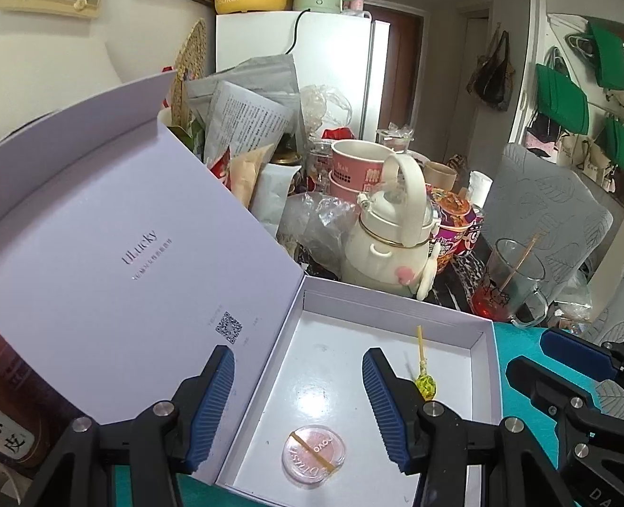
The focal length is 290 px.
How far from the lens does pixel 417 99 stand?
305.3 cm

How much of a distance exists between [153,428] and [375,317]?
0.28 metres

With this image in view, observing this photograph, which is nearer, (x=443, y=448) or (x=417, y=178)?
(x=443, y=448)

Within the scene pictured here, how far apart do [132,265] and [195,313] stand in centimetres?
5.6

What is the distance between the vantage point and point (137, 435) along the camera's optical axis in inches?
2.14

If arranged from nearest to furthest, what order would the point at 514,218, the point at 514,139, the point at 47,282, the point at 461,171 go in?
the point at 47,282 < the point at 514,218 < the point at 514,139 < the point at 461,171

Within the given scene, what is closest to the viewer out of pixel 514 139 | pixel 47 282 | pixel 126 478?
pixel 47 282

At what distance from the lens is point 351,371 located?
28.0 centimetres

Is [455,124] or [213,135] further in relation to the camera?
[455,124]

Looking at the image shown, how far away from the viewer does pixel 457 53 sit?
7.069 ft

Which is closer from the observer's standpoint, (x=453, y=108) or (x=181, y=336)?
(x=181, y=336)

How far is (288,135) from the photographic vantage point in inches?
18.03

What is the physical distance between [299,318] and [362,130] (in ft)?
2.39

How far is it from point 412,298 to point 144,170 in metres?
0.30

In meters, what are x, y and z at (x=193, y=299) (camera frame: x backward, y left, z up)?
(-0.195, 0.085, -0.032)

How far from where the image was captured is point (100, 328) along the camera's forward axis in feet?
0.44

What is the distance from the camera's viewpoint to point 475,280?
1.462 ft

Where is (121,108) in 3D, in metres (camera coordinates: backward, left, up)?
(-0.167, 0.142, 0.115)

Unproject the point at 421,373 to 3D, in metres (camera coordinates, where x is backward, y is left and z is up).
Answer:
(-0.256, -0.110, -0.117)

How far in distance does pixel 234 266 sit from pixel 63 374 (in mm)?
159

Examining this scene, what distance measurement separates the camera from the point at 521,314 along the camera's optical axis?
13.10 inches

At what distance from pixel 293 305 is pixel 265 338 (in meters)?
0.05

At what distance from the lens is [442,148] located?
9.068 ft
